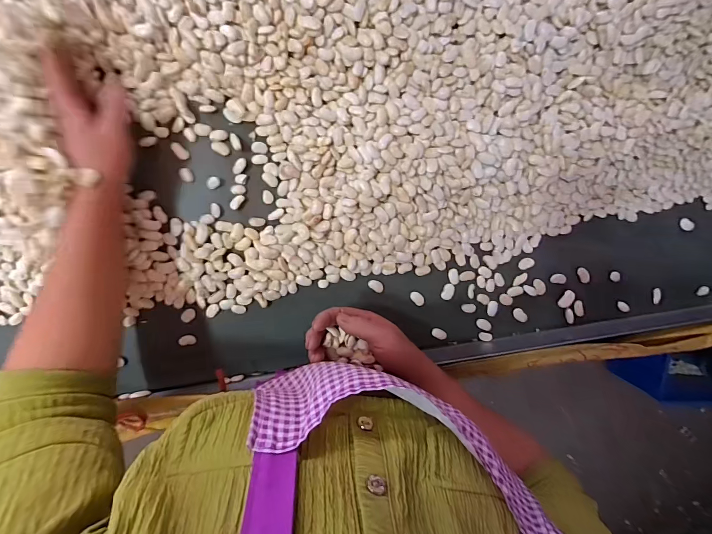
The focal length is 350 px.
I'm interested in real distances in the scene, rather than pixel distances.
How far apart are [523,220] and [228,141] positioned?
14.59 inches

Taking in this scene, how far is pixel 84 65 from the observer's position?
373 mm

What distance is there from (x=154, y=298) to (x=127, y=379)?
104 millimetres

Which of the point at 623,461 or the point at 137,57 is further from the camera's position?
the point at 623,461

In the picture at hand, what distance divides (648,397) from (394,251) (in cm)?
143.0

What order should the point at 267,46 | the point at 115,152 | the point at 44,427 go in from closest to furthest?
the point at 44,427 → the point at 115,152 → the point at 267,46

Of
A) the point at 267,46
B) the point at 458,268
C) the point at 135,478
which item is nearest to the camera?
the point at 135,478

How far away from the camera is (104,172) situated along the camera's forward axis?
33.3 cm

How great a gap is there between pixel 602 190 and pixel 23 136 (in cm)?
63.7

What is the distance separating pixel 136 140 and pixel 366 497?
0.422m

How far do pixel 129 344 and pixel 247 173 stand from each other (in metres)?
0.253

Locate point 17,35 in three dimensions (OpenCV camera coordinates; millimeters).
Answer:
(-296, -203, 306)

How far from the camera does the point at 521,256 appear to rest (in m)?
0.458

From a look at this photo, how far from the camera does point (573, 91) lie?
419mm

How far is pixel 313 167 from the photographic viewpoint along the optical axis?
1.344ft

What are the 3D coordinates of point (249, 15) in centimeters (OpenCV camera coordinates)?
(-11.1, -26.1, 36.4)

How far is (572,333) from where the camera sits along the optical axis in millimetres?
467

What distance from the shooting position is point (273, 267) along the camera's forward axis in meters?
0.419

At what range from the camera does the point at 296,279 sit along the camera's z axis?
430 mm

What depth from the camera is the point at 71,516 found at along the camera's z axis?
0.196 meters

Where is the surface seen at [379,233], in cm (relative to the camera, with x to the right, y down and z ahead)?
(2.9, -4.0, 42.3)

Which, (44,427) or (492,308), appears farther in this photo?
(492,308)

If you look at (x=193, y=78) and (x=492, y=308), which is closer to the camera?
(x=193, y=78)
